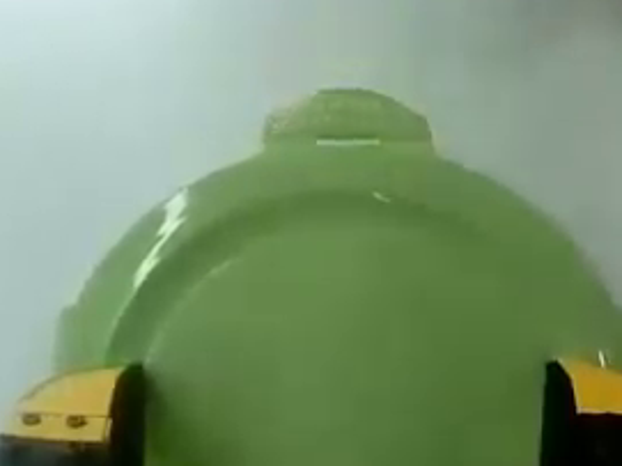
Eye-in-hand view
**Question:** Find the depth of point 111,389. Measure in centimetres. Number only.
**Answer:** 10.4

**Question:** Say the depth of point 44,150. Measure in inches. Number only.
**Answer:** 9.4

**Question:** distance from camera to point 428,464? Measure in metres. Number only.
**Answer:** 0.107

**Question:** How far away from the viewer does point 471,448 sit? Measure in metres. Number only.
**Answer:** 0.108

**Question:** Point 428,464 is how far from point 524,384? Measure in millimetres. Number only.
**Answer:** 32

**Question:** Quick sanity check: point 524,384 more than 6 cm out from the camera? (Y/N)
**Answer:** Y.

